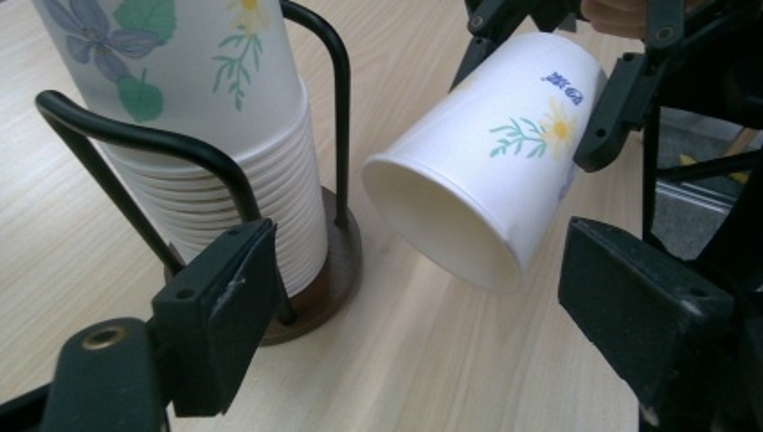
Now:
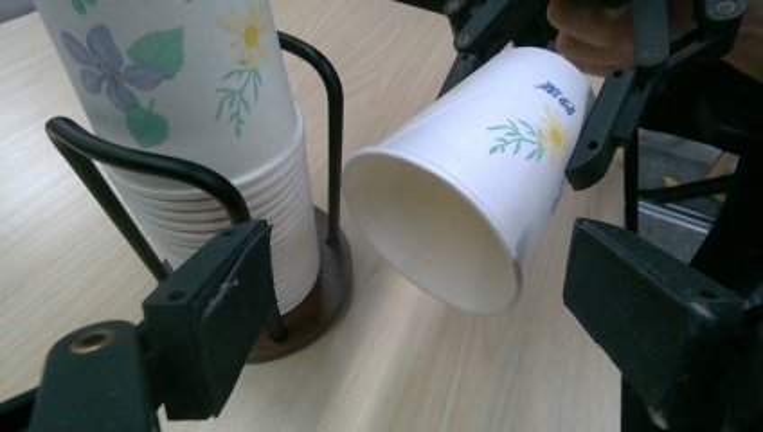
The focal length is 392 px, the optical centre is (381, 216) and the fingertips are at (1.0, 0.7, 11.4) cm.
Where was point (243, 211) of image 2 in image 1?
[247, 189]
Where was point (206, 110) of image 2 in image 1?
[203, 80]
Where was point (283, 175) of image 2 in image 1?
[288, 151]
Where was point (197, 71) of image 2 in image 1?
[191, 36]
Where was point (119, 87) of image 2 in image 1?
[108, 55]
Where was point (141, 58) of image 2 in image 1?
[129, 22]
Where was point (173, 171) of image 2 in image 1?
[171, 148]
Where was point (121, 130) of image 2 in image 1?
[113, 103]
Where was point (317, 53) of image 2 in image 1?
[323, 21]
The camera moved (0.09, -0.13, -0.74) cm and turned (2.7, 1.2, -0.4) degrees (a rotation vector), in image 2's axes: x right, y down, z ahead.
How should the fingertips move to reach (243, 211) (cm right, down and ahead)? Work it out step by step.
Same point in image 1: (247, 189)
Lens distortion: small
Without the rotation = (247, 189) rotated by (-2.7, -1.2, 0.4) degrees = (238, 206)
Disparity in x = 238 - 243 = -5 px, too small to triangulate
Depth by eye ≈ 12.2 cm
Right of the camera = (x - centre x) × depth / focal length = (243 - 381) × 12.2 / 392 = -4.3 cm
Down from the camera = (y - centre y) × depth / focal length = (211 - 216) × 12.2 / 392 = -0.2 cm
From the fingertips = (right, down, depth) - fingertips = (-4.3, -0.2, 12.2) - (1.0, 0.7, 11.4) = (-5.3, -0.9, 0.8) cm
Between the fingers? no
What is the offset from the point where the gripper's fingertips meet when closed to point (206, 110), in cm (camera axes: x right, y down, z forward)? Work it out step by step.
Same point in image 1: (203, 80)
Lens distortion: small
Without the rotation = (203, 80) rotated by (-2.7, -1.2, 0.4) degrees = (197, 98)
Disparity in y = 98 - 110 = -12 px
Pixels from centre = 98 - 216 = -118 px
Depth = (focal length × move down - pixels from centre × move ahead) / disparity = (392 × (-0.13) - (-118) × (-0.74)) / (-12) = (-50.96 - 87.32) / (-12) = -138.28 / (-12) = 11.5 cm
Right of the camera = (x - centre x) × depth / focal length = (206 - 381) × 11.5 / 392 = -5.1 cm
Down from the camera = (y - centre y) × depth / focal length = (110 - 216) × 11.5 / 392 = -3.1 cm
From the fingertips = (right, down, depth) - fingertips = (-5.1, -3.1, 11.5) - (1.0, 0.7, 11.4) = (-6.1, -3.8, 0.1) cm
Between the fingers? no
